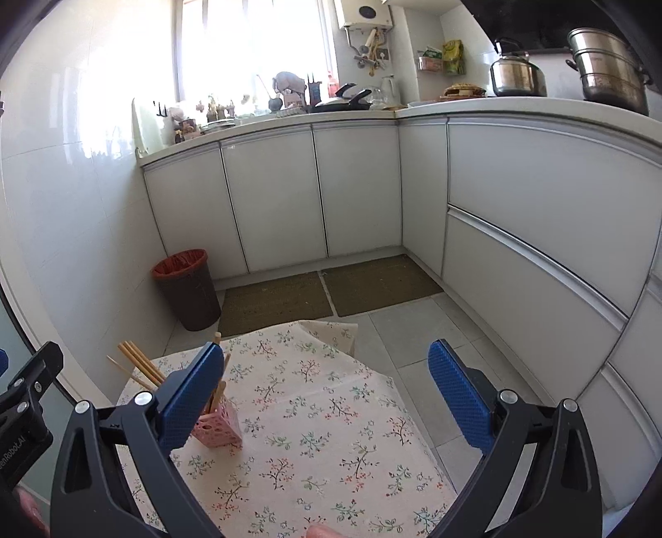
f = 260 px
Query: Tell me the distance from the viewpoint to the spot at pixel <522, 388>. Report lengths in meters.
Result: ~0.558 meters
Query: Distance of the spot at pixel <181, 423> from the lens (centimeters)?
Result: ~6.6 centimeters
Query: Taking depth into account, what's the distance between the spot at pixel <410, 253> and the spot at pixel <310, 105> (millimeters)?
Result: ~1052 millimeters
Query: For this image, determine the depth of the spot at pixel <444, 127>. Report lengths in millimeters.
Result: ~701 millimeters
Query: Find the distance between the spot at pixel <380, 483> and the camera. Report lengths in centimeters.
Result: ~26.2 centimeters
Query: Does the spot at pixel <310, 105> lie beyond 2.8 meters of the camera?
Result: no
